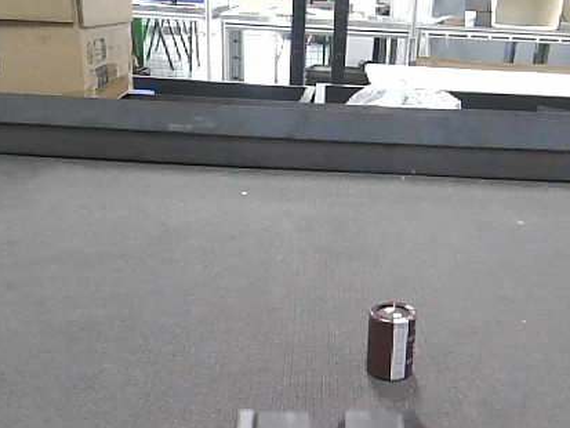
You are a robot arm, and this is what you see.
Is the strip of image to the left of the cardboard box near (18, 57) narrower than the strip to its right?
=> Yes.
If the robot grabbed at the view's centre and missed the cardboard box near (18, 57), which way should the next attempt move, left or right?
=> Left.
If this photo were rotated a quarter turn anticlockwise, which part would the cylindrical capacitor end up in, top or bottom?
=> Top.
Cutting the print down the middle and keeping only the right piece, would you still have most of the cylindrical capacitor?
=> Yes.
